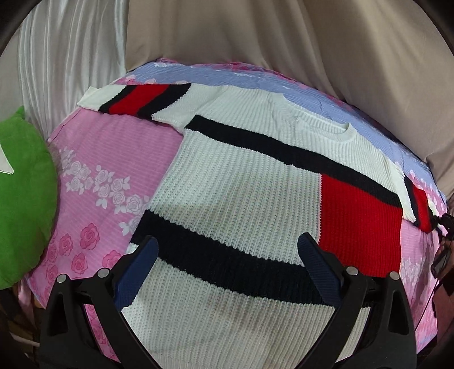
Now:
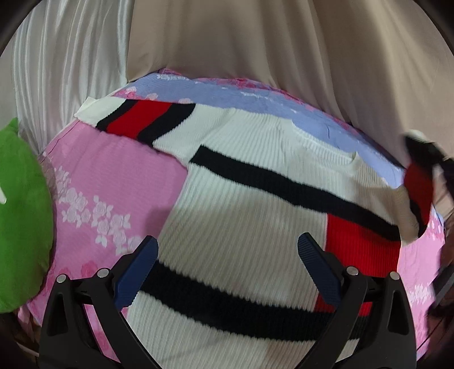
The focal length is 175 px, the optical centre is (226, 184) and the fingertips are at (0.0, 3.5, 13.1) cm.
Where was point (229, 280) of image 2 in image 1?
[223, 229]
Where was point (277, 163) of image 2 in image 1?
[268, 128]
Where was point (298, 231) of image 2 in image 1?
[292, 187]
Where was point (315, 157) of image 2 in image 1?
[307, 125]
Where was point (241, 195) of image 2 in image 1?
[234, 155]
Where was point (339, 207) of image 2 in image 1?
[332, 168]
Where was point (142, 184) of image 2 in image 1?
[142, 151]
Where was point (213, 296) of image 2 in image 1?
[207, 245]
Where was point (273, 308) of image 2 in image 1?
[269, 262]
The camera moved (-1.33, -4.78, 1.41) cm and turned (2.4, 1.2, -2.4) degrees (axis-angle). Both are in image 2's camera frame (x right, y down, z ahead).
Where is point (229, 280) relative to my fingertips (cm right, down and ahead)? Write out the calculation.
Same point in image 1: (223, 229)
Lens distortion: too large to triangulate
Depth: about 17.5 cm
Right of the camera: about 0.3 cm
Down from the camera: about 10.8 cm
From the fingertips = (right, down, depth) - fingertips = (0.3, 10.8, 17.5) - (0.0, 3.5, 13.1) = (0.3, 7.3, 4.4) cm
Would closing now pinch that exact spot? no
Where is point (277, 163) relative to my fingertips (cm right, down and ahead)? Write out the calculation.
Same point in image 1: (268, 128)
Lens distortion: too large to triangulate
Depth: about 28.4 cm
Right of the camera: about 8.4 cm
Down from the camera: about -3.5 cm
From the fingertips = (right, down, depth) - fingertips = (8.4, -3.5, 28.4) - (0.0, 3.5, 13.1) = (8.4, -7.0, 15.3) cm
Would closing now pinch that exact spot? no
